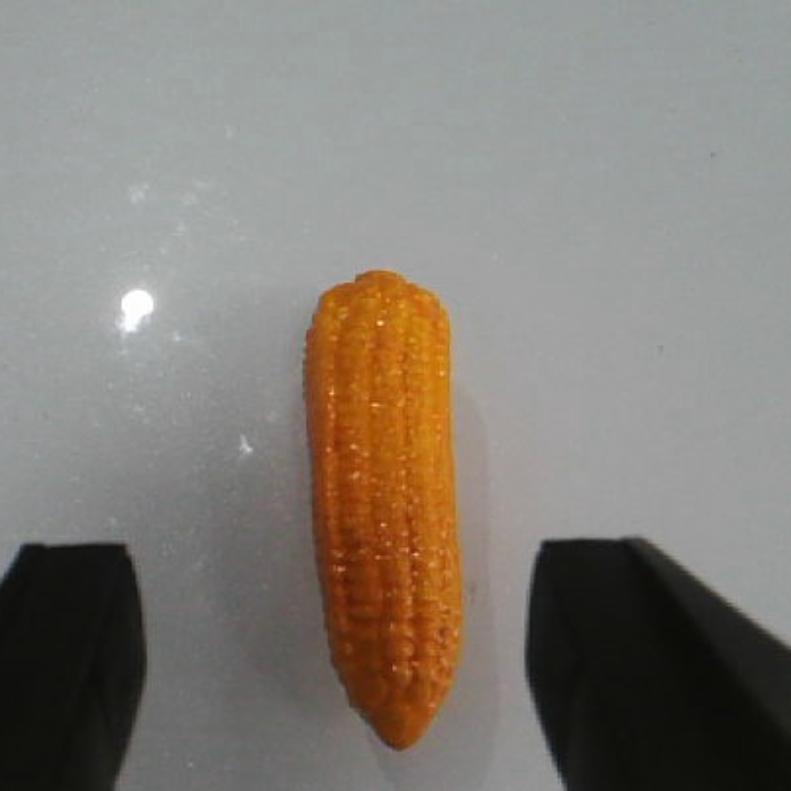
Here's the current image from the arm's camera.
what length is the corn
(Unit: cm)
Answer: 13.8 centimetres.
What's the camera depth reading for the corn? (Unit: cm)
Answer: 28.6 centimetres.
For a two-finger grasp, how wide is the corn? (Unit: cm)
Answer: 3.9 centimetres.
